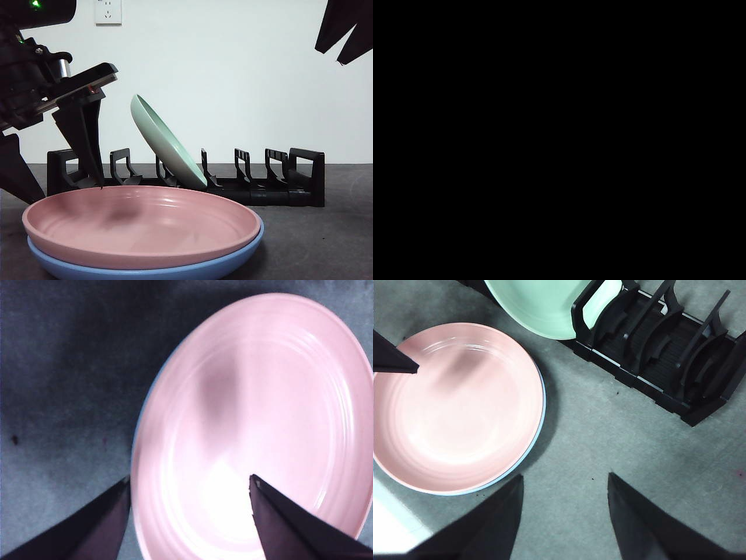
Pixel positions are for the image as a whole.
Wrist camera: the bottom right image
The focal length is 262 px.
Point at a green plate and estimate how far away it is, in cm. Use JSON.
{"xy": [542, 303], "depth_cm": 30.3}
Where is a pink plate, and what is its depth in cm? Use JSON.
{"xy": [454, 408], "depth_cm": 32.3}
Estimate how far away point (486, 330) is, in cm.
32.1
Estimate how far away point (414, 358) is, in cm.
32.2
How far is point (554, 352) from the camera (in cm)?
34.4
